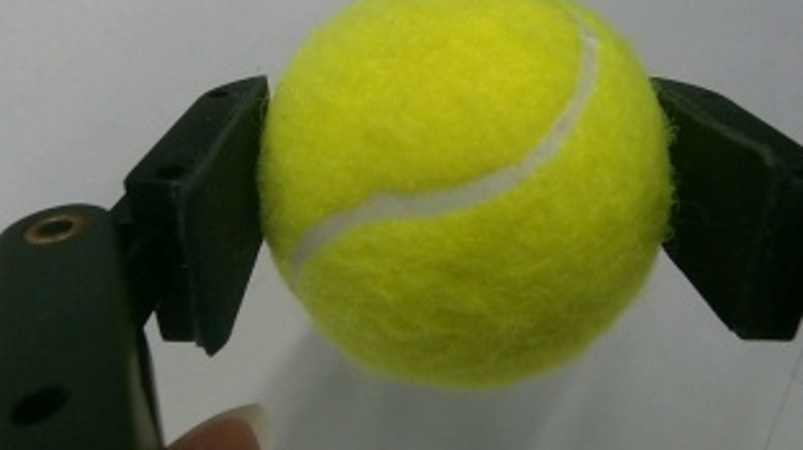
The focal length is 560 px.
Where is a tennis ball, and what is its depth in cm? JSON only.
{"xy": [464, 176], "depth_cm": 7.7}
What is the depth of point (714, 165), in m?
0.09
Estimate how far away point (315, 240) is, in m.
0.09
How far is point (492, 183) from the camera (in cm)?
7.6
